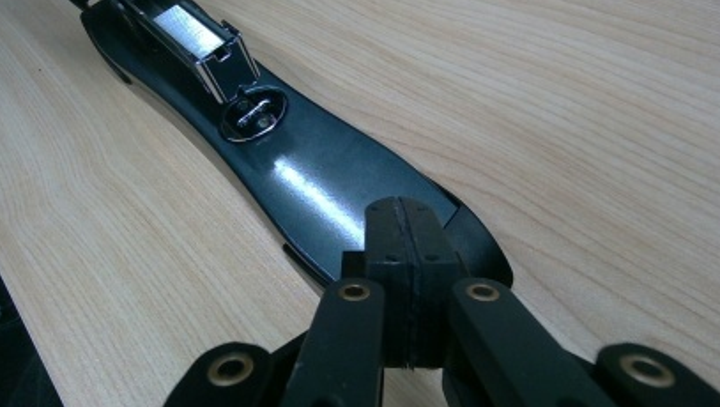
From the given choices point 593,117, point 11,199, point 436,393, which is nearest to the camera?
point 436,393

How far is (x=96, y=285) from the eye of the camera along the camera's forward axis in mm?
139

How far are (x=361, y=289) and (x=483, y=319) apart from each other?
22 mm

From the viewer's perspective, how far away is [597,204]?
0.128 meters

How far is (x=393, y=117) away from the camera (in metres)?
0.158

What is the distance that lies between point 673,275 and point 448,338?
0.286 feet

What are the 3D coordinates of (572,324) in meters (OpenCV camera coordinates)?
(0.062, 0.036, 0.111)

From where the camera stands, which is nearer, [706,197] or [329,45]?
[706,197]

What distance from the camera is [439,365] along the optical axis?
7.7 cm

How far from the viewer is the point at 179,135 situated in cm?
17.0

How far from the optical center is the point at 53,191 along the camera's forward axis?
0.164 meters

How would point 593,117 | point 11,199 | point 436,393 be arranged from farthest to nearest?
point 11,199 → point 593,117 → point 436,393

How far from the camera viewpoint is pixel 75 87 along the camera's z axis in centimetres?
19.6

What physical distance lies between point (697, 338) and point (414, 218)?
0.088 m

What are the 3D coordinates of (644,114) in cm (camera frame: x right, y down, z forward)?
(10.7, -3.4, 14.3)

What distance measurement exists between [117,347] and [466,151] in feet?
0.459

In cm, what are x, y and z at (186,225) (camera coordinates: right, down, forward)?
(-6.6, 0.8, 14.7)

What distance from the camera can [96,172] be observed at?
0.546 feet

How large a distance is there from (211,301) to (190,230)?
31mm

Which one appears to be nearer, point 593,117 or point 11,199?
point 593,117

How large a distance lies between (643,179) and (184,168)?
0.173m

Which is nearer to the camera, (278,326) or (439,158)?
(278,326)

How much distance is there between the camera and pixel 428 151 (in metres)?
0.148
